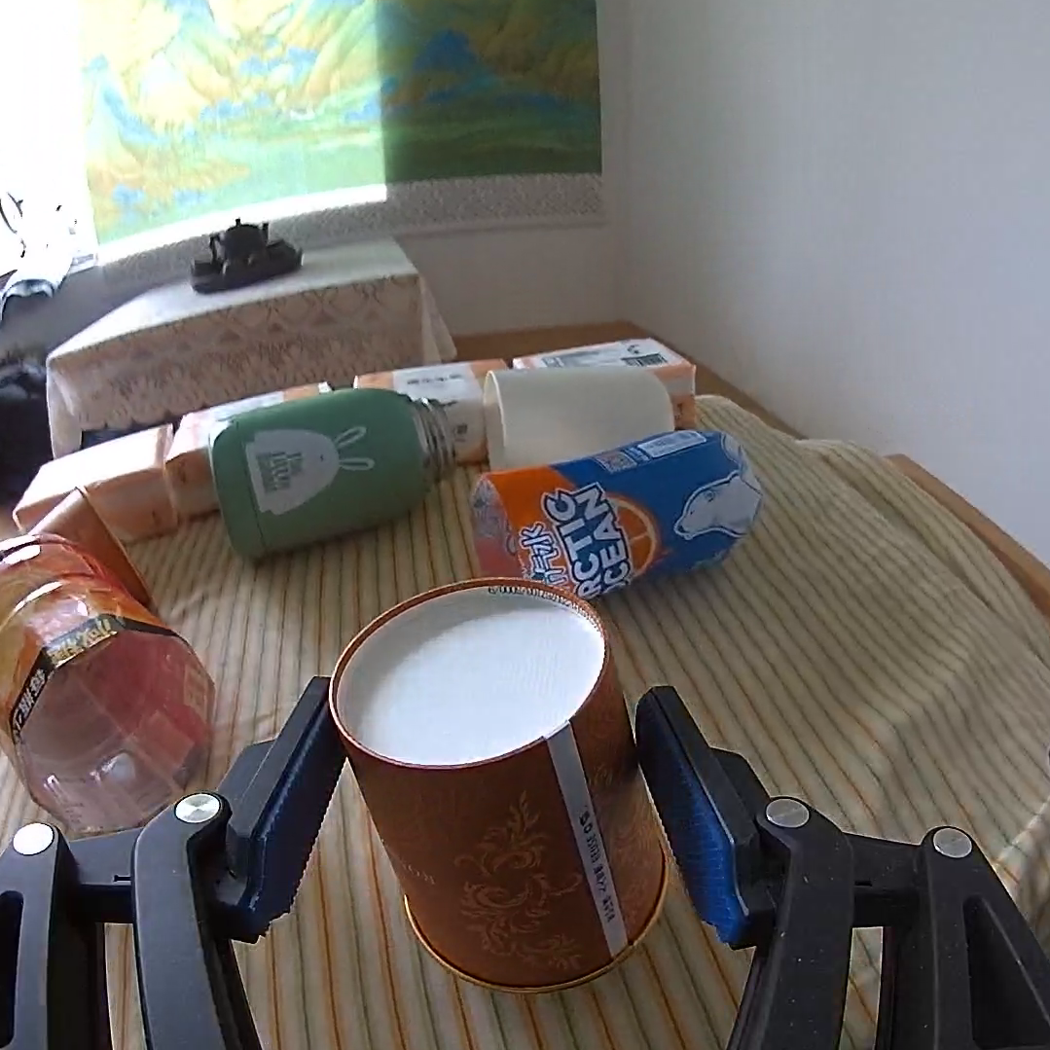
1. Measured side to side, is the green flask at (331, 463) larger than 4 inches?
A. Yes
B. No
B
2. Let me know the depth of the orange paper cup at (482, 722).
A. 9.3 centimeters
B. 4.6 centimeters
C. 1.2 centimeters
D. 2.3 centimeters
A
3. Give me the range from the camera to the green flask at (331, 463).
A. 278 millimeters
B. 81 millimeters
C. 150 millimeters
A
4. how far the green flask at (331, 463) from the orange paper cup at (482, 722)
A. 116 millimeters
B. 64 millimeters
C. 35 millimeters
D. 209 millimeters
D
